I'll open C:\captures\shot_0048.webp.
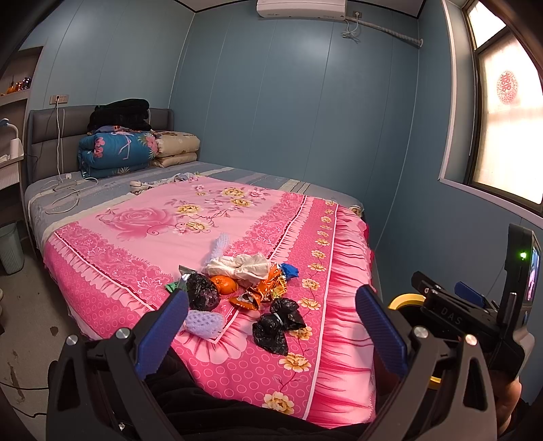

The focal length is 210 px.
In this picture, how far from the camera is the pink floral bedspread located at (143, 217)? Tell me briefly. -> 73.2 cm.
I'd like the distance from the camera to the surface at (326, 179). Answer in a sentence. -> Its depth is about 184.4 cm.
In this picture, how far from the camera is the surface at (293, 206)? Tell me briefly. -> 108.2 cm.
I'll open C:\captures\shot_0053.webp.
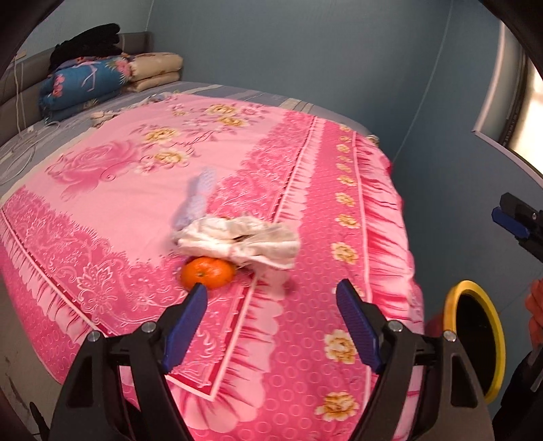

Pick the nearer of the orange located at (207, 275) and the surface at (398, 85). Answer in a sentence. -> The orange located at (207, 275) sits closer.
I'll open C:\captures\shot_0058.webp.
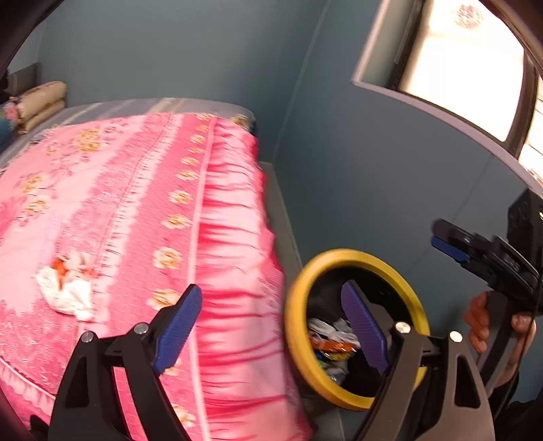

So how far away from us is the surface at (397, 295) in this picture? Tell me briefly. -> 34.1 cm, roughly.
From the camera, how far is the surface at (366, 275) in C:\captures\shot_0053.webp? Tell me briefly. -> 33.0 cm or so.
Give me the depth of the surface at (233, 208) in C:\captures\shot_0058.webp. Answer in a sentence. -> Its depth is about 46.4 cm.
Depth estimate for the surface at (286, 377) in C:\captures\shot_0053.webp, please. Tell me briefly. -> Approximately 19.2 cm.
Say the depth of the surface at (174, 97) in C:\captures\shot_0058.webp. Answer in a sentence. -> It's about 125.2 cm away.
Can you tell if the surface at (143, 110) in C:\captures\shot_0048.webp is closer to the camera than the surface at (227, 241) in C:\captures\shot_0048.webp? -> Nope
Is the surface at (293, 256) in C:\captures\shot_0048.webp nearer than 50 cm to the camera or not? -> Nope
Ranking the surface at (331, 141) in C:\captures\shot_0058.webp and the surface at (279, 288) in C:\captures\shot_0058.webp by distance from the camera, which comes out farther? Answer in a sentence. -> I think the surface at (331, 141) in C:\captures\shot_0058.webp.
